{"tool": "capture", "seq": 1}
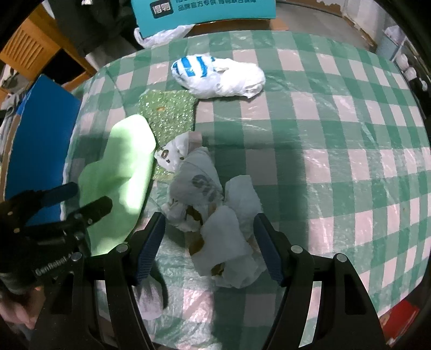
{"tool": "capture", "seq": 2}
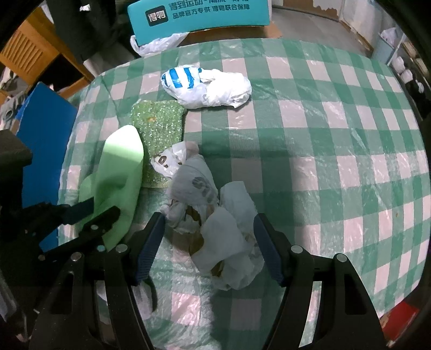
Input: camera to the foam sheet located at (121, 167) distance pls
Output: 0.162 m.
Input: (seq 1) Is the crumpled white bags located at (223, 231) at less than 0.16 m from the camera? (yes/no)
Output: Yes.
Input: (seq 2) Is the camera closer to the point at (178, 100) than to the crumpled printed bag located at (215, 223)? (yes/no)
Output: No.
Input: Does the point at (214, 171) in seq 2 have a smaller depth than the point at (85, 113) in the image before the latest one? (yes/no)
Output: Yes.
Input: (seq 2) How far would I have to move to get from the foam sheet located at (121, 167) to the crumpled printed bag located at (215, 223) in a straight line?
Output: 0.118 m.
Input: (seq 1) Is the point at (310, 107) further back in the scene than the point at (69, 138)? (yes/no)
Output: No.
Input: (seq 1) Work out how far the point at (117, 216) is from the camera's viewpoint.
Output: 0.155 m.
